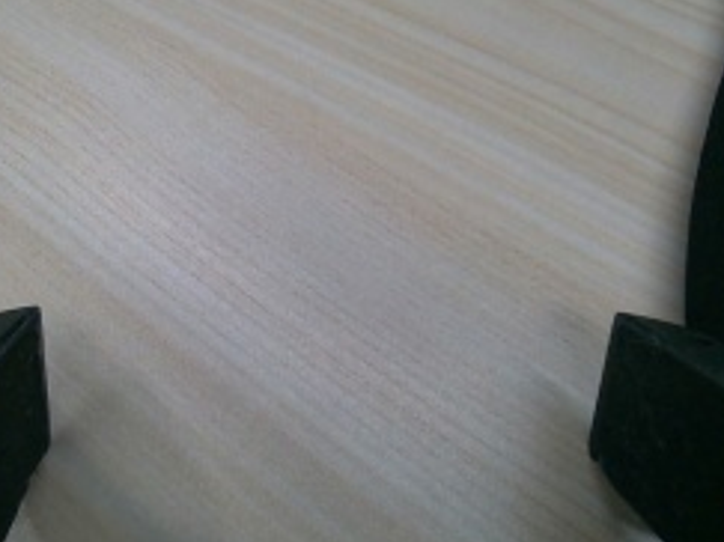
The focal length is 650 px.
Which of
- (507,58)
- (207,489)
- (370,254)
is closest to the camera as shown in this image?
(207,489)

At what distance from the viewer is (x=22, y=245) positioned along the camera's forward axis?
11.0cm

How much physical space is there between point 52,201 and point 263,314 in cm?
4.6

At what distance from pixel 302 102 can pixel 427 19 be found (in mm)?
39

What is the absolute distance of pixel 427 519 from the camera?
0.100 m

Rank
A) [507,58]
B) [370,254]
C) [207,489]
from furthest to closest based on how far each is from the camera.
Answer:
[507,58] > [370,254] > [207,489]

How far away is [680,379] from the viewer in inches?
3.10

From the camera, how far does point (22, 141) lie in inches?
4.76

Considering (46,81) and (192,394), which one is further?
(46,81)

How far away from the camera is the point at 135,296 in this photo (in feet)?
0.359

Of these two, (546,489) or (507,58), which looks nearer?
(546,489)

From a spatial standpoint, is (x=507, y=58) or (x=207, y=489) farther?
(x=507, y=58)

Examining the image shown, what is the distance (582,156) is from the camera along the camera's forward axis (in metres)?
0.139

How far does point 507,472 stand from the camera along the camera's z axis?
106 mm

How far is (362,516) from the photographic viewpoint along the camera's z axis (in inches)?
3.89

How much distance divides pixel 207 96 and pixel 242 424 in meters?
0.070

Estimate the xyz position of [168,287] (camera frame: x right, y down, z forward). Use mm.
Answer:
(-34, 3, 111)

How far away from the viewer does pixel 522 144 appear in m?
0.138

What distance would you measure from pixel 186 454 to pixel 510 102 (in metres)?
0.098

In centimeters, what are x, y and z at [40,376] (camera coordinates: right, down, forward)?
(-4.2, 1.4, 7.9)

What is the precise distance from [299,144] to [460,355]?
5.2cm

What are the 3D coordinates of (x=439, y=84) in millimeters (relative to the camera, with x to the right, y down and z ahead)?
(16, -40, 144)
